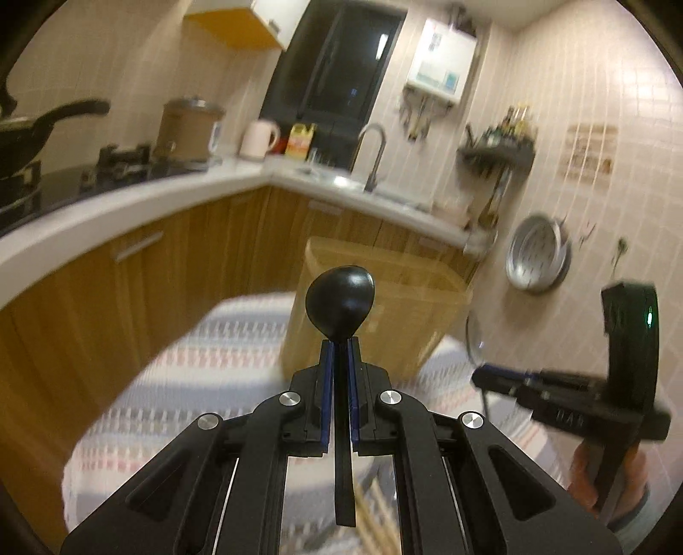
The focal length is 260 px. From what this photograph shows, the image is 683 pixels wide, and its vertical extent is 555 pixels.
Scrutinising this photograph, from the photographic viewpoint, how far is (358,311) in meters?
0.126

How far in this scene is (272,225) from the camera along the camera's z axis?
44.46 inches

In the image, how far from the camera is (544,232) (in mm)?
715

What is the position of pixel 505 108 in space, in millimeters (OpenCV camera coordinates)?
(956, -1027, 1059)

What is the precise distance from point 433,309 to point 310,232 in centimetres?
94.6

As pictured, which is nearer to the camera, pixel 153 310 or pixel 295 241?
pixel 153 310

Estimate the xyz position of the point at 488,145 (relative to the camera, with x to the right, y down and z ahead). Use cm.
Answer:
(63.5, -60.1, 90.1)

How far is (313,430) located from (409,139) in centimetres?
171.5

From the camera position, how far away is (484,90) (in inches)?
43.06

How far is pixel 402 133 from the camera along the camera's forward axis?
142.3cm

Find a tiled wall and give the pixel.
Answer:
(598, 214)

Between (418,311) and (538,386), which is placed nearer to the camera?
(538,386)

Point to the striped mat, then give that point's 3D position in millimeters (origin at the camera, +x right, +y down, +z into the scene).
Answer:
(192, 384), at (-157, 106, 229)

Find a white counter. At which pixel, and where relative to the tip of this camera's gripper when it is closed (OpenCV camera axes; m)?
(128,209), offset (-0.359, -0.159, 0.189)

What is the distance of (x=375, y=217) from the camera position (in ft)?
3.574

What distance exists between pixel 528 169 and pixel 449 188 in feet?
1.862

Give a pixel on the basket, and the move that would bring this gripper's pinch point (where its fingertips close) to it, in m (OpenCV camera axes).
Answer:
[406, 308], offset (0.061, -0.012, 0.113)

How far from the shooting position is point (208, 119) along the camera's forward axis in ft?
2.450

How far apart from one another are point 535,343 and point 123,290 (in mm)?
1097

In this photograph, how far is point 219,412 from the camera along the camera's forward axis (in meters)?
0.217

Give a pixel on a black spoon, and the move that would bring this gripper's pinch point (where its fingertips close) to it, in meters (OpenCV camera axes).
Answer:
[340, 305], offset (0.000, -0.024, -0.006)
